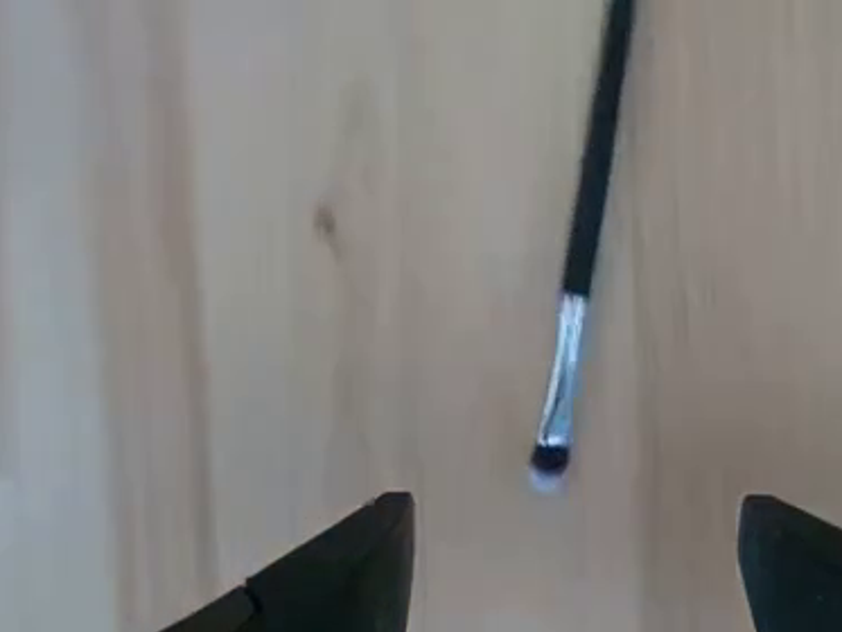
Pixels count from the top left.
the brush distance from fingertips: 4.6 cm
